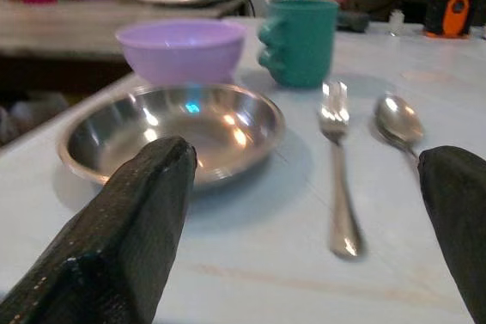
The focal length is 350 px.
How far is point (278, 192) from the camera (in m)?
0.23
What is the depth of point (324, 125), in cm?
30.6
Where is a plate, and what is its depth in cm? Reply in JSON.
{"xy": [232, 124], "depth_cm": 29.9}
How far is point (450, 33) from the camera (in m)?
0.65
